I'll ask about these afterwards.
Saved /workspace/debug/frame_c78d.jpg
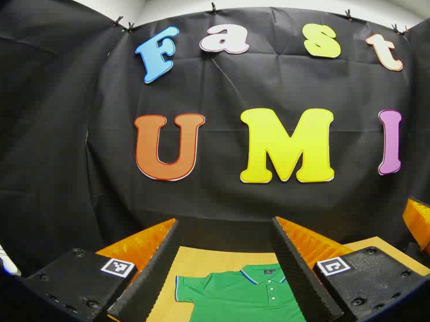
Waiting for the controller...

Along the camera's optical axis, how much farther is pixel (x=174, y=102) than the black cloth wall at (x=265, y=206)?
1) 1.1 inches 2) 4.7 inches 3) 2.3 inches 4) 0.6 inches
2
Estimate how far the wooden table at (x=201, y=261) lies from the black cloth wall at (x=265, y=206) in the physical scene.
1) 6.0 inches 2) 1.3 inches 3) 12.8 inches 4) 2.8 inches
3
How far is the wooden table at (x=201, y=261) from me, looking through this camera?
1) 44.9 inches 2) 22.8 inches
2
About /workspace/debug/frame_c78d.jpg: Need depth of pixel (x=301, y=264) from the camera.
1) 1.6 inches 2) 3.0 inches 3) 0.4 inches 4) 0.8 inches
2
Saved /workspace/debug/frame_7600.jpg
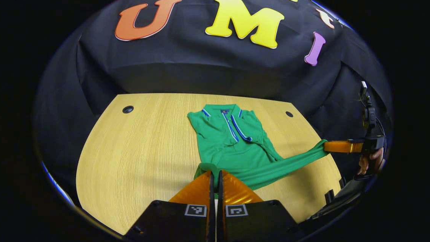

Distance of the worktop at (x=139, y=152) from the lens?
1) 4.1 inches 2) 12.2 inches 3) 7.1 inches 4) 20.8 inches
2
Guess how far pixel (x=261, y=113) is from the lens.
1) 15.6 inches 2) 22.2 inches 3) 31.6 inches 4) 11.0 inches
2
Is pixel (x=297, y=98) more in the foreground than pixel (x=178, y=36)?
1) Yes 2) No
2
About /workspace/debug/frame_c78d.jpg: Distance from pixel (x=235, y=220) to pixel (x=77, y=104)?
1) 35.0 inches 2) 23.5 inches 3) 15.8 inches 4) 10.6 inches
1
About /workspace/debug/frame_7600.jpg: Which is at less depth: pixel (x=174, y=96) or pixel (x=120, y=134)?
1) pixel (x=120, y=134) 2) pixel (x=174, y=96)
1
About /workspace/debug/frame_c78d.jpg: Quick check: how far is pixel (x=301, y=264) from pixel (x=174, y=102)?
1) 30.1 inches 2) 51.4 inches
1
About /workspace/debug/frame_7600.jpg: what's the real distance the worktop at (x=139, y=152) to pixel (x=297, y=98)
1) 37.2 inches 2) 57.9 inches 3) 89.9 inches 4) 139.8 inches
1
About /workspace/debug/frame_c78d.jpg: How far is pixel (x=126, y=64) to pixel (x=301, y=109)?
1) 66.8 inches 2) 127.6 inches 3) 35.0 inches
3
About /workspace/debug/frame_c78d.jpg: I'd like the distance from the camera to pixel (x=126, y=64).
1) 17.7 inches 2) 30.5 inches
2
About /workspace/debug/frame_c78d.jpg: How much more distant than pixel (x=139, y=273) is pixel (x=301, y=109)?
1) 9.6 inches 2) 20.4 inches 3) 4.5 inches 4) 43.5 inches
2
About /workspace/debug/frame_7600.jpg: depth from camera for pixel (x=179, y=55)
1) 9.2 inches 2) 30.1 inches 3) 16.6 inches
3
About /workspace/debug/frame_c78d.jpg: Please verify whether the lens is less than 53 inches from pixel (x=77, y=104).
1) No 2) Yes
2
